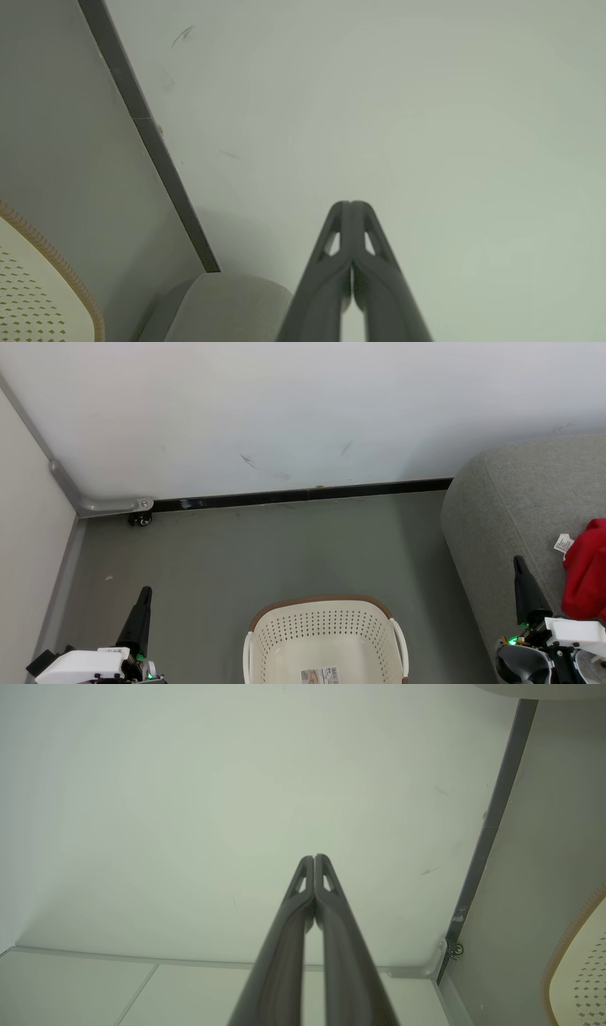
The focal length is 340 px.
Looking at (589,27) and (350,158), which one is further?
(350,158)

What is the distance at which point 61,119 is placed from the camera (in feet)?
1.50

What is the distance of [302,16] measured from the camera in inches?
16.55

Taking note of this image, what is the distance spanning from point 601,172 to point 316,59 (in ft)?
1.36

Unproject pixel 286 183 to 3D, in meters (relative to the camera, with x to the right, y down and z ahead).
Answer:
(-0.024, 0.020, 0.537)

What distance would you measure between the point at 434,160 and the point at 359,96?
13.6 centimetres

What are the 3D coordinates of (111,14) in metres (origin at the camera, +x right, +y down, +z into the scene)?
(-0.257, -0.211, 0.496)

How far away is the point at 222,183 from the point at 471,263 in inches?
16.96

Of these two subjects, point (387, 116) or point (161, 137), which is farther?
point (161, 137)

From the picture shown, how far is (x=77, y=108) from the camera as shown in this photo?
1.571 ft

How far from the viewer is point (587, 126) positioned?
1.223ft

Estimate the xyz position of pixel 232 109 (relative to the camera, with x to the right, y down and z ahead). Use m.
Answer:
(-0.099, -0.088, 0.505)

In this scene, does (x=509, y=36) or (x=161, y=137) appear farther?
(x=161, y=137)

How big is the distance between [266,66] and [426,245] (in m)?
0.36

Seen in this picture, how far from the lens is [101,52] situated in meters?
0.52

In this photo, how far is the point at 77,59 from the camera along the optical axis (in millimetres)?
483

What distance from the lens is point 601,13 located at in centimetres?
32.2

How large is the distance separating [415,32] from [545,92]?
17.9 centimetres

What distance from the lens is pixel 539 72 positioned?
0.37m

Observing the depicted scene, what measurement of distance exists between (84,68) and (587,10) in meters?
0.62

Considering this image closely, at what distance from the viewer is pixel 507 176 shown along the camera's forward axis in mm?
431
